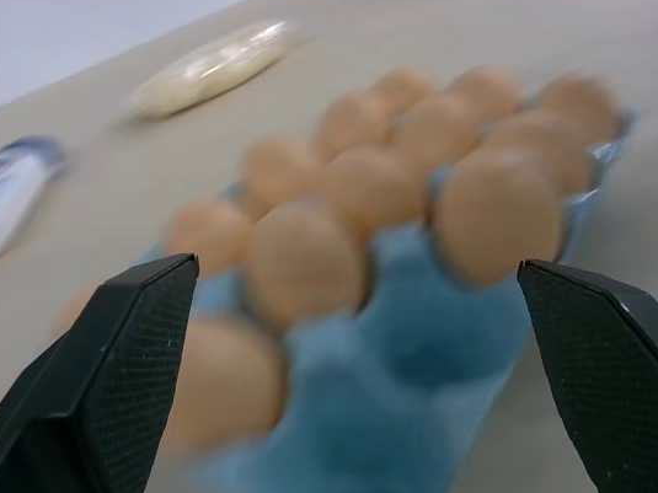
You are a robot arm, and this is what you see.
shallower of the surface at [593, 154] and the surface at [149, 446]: surface at [149, 446]
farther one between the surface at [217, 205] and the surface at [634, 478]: surface at [217, 205]
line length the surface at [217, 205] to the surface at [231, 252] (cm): 2.1
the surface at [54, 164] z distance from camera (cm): 37.1
